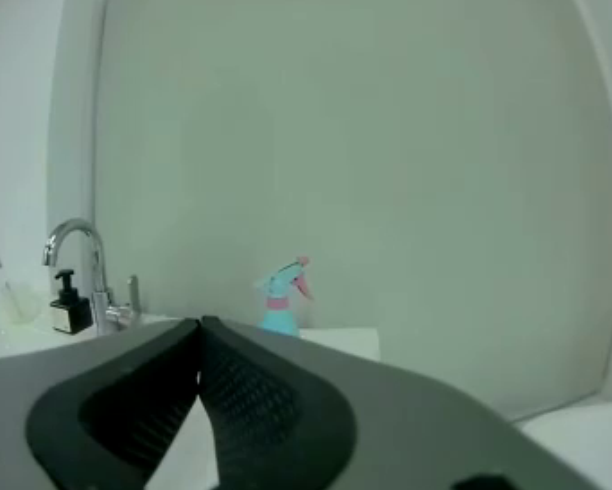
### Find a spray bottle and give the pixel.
(282, 297)

